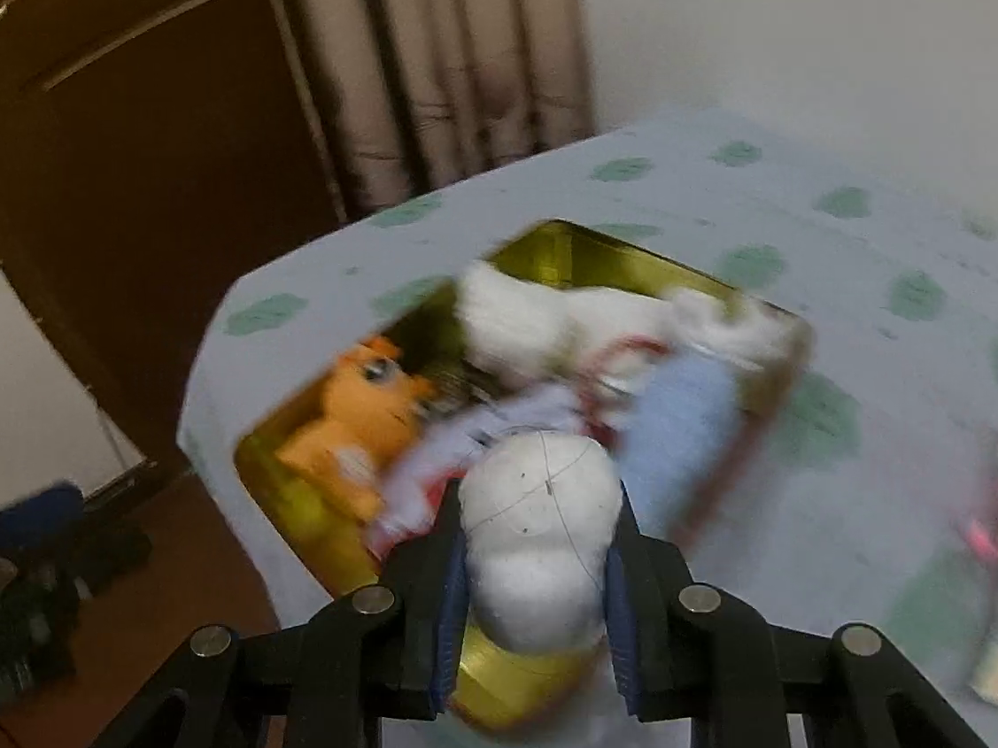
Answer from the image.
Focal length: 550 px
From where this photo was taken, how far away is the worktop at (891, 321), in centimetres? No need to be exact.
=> About 35 centimetres from the camera.
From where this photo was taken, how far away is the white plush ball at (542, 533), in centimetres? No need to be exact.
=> About 10 centimetres from the camera.
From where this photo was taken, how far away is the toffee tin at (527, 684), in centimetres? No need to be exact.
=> About 20 centimetres from the camera.
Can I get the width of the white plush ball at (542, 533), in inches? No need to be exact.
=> Looks like 1 inch.
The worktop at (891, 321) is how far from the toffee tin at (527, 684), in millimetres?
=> My estimate is 344 millimetres.
